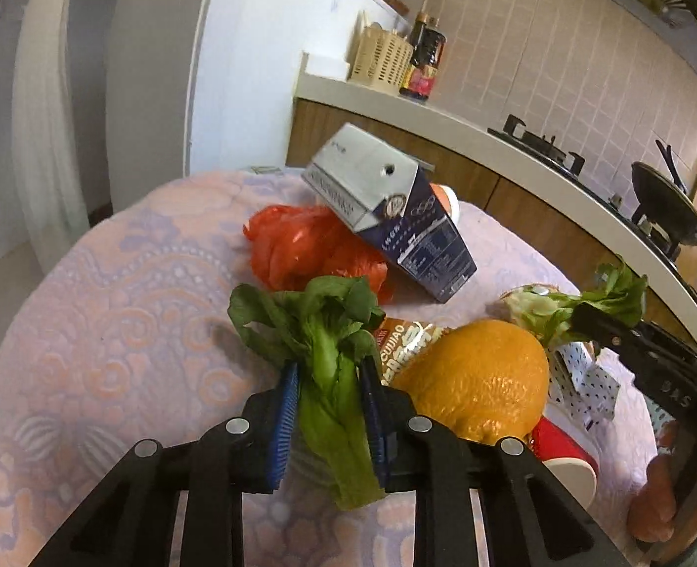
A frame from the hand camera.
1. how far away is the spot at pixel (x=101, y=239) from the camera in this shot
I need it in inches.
about 7.0 inches
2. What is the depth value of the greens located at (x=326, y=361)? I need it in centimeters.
about 11.5 centimeters
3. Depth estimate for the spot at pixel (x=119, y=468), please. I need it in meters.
about 0.048 meters
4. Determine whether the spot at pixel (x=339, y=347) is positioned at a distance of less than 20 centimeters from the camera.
yes
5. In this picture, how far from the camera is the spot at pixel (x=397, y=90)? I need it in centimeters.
about 68.1 centimeters
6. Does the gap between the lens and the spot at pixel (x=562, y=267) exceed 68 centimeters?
no
